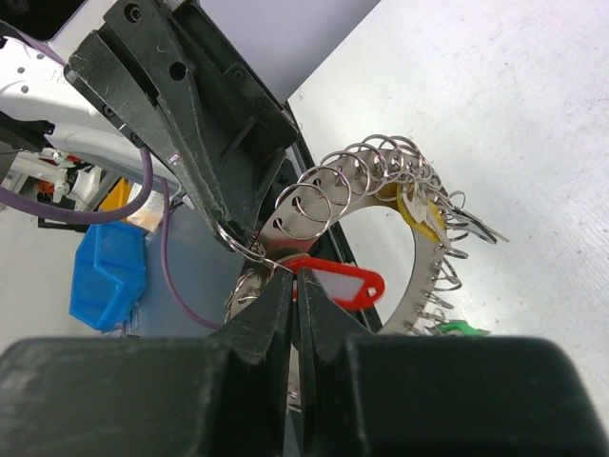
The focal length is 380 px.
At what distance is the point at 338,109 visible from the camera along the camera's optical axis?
0.599 metres

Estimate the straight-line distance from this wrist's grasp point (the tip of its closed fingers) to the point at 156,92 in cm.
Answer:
10.2

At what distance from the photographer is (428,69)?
0.496m

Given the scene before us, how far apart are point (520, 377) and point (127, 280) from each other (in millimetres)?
864

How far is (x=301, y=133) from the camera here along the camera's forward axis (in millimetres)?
648

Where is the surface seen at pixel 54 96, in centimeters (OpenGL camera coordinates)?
(-22.5, 11.8, -33.6)

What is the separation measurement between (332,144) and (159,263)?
50.0cm

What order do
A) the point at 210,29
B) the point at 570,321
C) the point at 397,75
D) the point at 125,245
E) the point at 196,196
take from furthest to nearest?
the point at 125,245 → the point at 397,75 → the point at 570,321 → the point at 210,29 → the point at 196,196

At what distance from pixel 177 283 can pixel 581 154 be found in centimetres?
68.6

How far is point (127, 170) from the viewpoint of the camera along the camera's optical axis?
0.755 meters

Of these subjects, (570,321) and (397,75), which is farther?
(397,75)

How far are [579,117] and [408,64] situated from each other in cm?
24.5

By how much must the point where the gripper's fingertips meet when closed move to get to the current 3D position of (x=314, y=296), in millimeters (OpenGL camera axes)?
(6, -1, 41)

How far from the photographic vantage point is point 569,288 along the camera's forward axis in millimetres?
307

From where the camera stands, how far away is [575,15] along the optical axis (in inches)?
15.07

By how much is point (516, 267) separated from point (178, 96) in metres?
0.322

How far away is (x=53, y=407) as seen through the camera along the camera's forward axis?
1.16 inches

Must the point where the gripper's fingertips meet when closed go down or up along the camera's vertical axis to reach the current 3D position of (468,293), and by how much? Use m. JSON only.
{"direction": "down", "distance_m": 0.046}

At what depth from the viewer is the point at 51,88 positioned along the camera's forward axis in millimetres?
337

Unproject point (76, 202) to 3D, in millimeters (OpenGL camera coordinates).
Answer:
(-804, 89, -1322)

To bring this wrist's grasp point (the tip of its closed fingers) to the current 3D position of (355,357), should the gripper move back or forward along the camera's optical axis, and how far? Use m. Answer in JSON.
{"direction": "back", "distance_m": 0.112}

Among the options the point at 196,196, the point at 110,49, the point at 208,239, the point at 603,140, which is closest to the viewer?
the point at 196,196

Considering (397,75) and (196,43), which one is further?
(397,75)

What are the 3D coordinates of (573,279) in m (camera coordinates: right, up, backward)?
(0.225, -0.043, -0.308)

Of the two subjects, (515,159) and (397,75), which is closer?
(515,159)

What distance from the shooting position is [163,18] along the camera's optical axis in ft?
0.531
